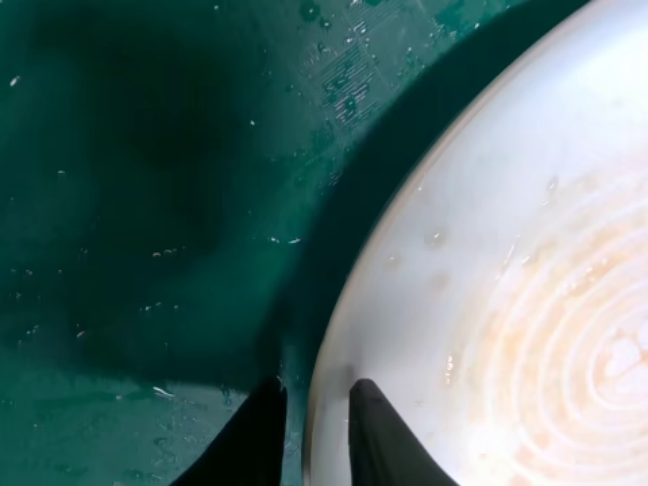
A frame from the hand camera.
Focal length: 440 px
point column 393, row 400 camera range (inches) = 4
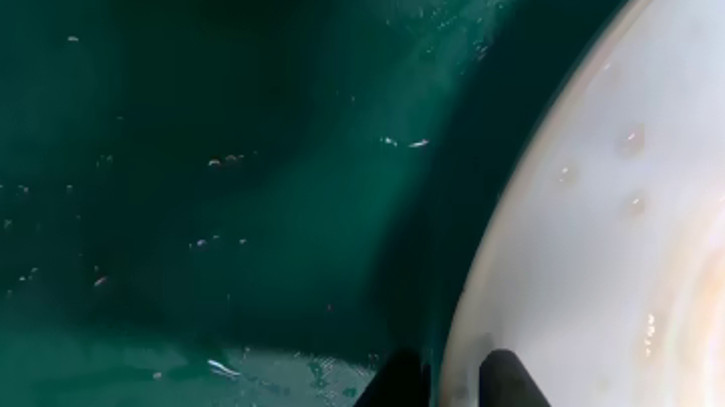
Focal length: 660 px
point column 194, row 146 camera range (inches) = 3
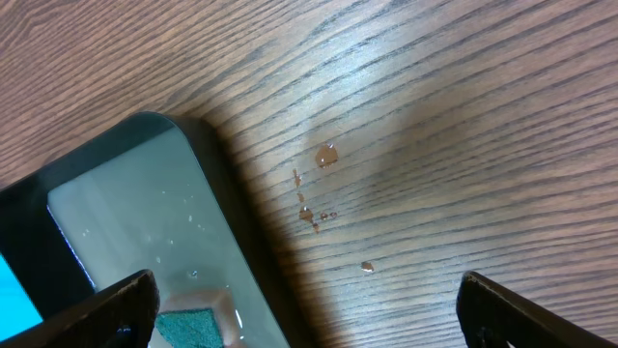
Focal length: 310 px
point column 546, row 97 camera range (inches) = 6
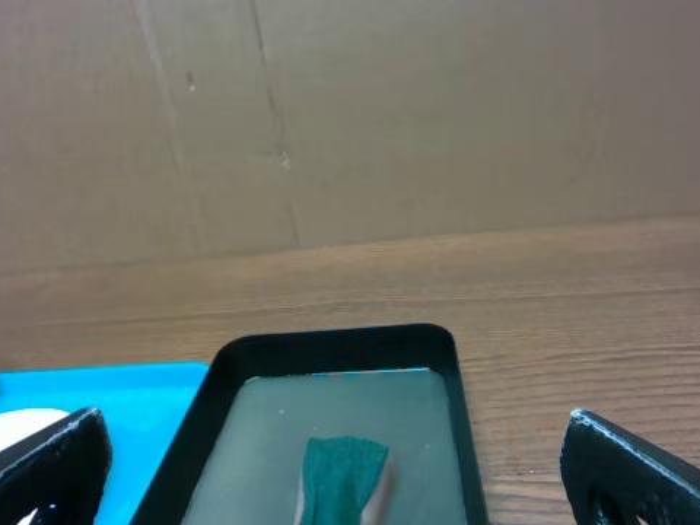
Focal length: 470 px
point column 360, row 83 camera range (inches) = 22
